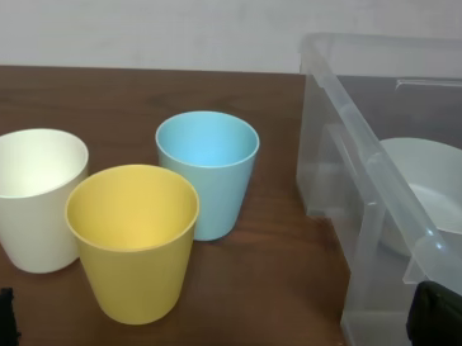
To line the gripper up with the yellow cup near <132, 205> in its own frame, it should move 0.048 m left and 0.078 m down.
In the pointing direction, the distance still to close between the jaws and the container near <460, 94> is 0.287 m.
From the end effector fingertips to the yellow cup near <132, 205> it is 0.190 m.
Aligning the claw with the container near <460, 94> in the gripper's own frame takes 0.230 m right and 0.036 m down.
